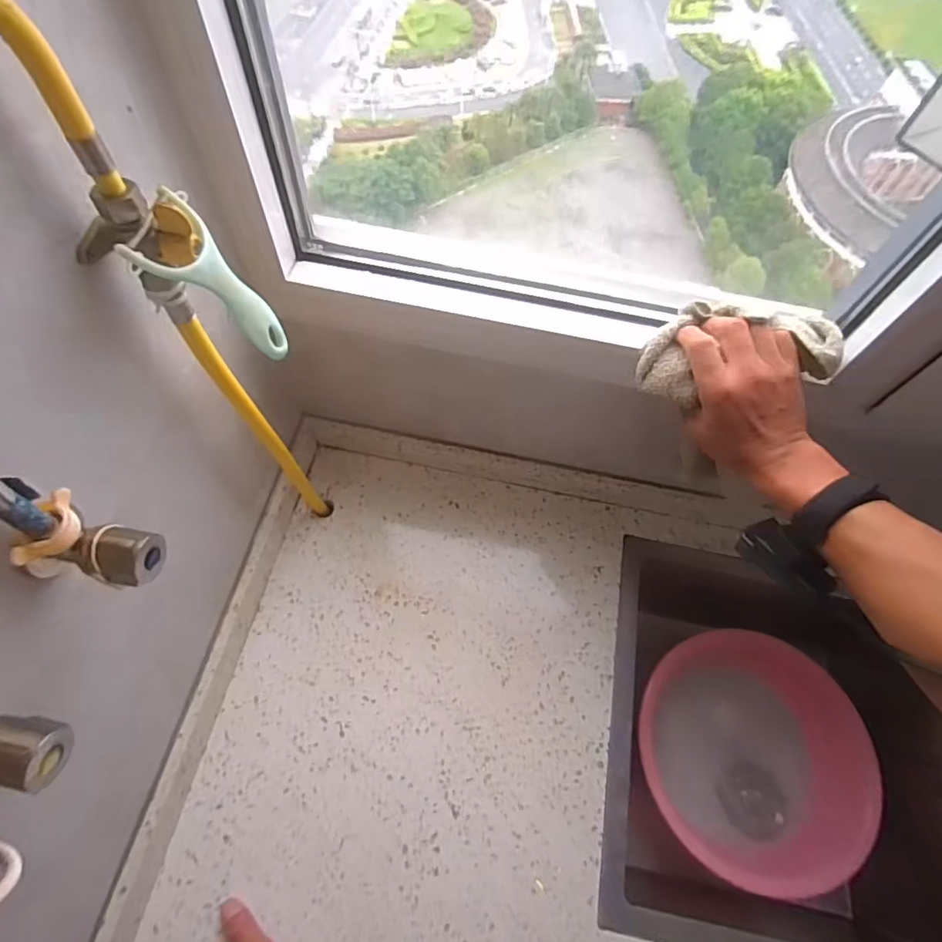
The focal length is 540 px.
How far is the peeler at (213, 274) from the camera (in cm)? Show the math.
Opposite edges: (121, 244), (279, 361)
Real size ≈ 12.8 cm
Apparent size = √((279 − 121)² + (361 − 244)²) = 197 px
Depth = focal length × real size / apparent size = 540 × 12.8 / 197 = 35.1 cm
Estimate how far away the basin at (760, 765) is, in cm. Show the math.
Opposite edges: (760, 632), (760, 896)
Real size ≈ 36.2 cm
Apparent size = 896 − 632 = 264 px
Depth = focal length × real size / apparent size = 540 × 36.2 / 264 = 74.0 cm
